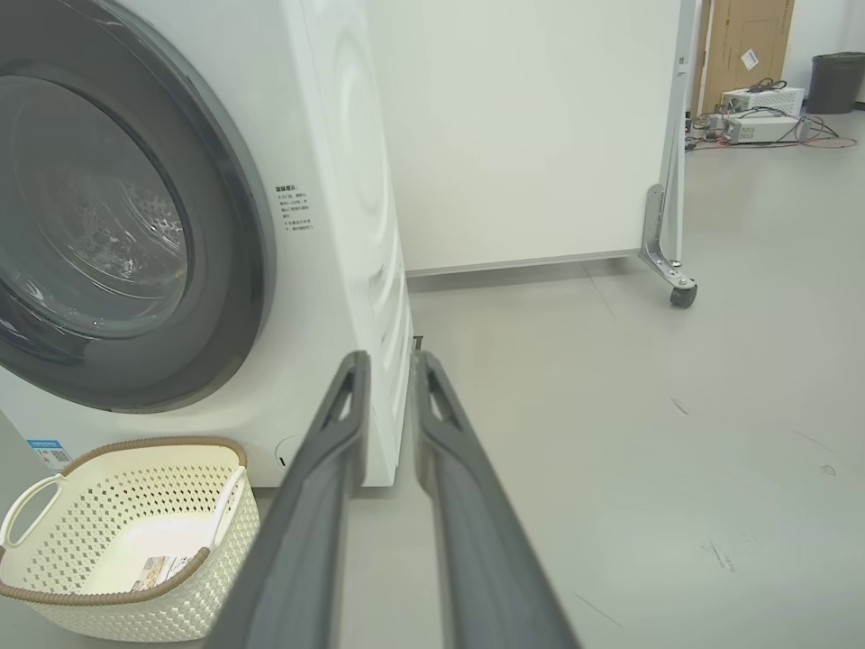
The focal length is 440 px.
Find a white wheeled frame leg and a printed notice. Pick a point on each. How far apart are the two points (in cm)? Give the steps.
White wheeled frame leg: pixel (651, 255), depth: about 103.6 cm
Printed notice: pixel (290, 196), depth: about 43.3 cm
Difference in the image plane: about 74.3 cm
Depth difference = 103.6 - 43.3 = 60.3 cm
Total distance = sqrt(difference in the image plane^2 + depth difference^2) = sqrt(74.3^2 + 60.3^2) = 95.7 cm
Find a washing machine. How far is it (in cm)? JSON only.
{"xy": [118, 163], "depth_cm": 47.3}
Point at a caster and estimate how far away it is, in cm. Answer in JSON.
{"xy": [683, 296], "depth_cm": 93.5}
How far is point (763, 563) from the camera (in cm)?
49.9
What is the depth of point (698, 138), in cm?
221.0
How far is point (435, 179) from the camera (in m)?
1.00
